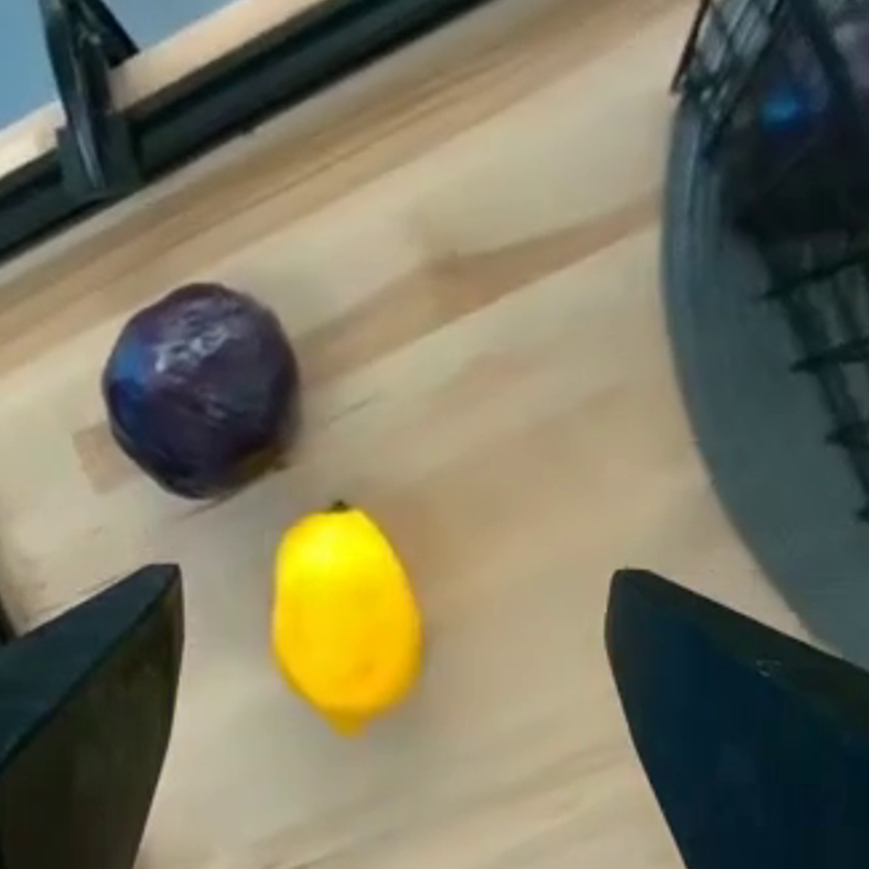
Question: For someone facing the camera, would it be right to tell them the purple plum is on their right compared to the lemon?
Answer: Yes

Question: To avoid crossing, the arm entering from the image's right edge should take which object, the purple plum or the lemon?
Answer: The lemon

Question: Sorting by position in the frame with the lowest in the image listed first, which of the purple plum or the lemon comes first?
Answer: The lemon

